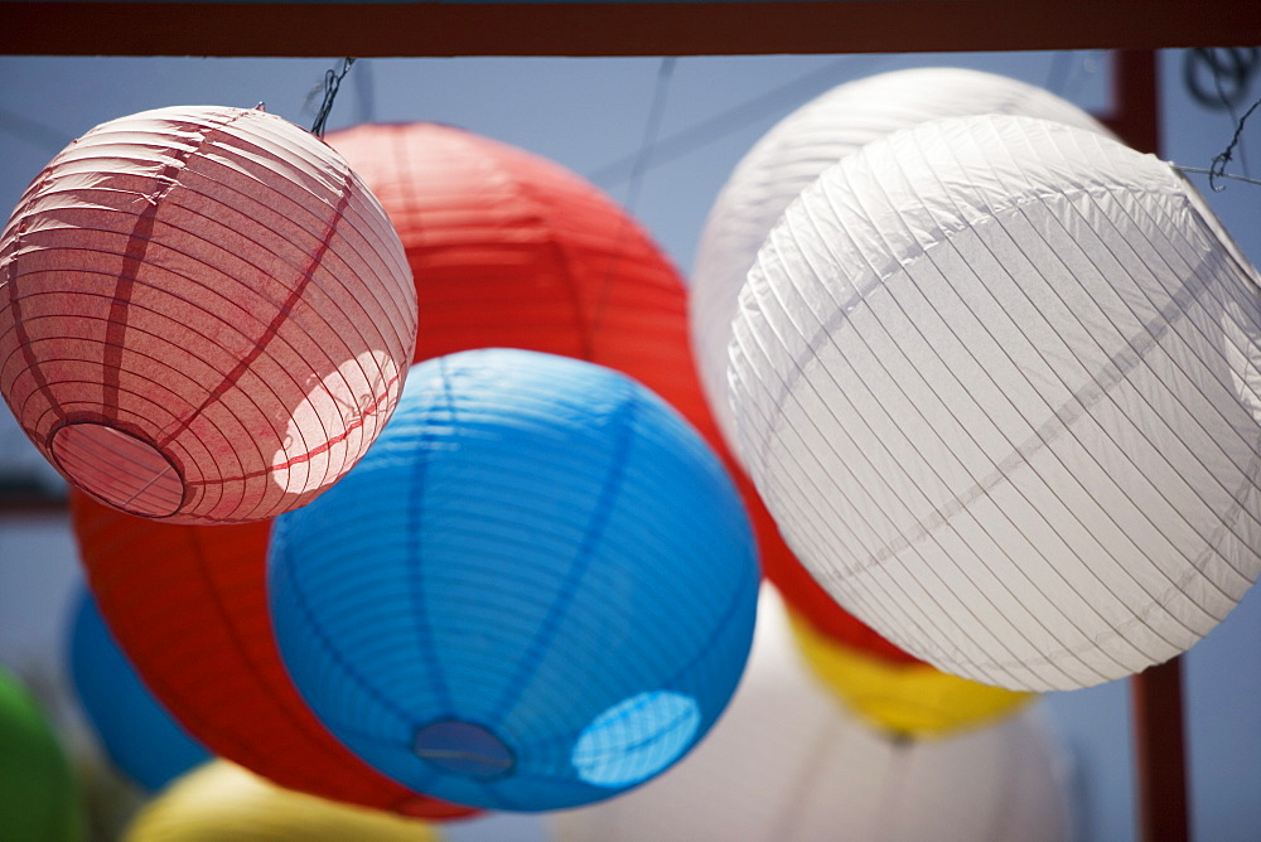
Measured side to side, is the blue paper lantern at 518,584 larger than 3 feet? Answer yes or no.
no
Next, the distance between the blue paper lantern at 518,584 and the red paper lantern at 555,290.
That's roughly 1.1 feet.
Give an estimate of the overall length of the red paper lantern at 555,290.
I'd say 2.1 feet.
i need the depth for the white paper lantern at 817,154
It's about 5.0 feet away.
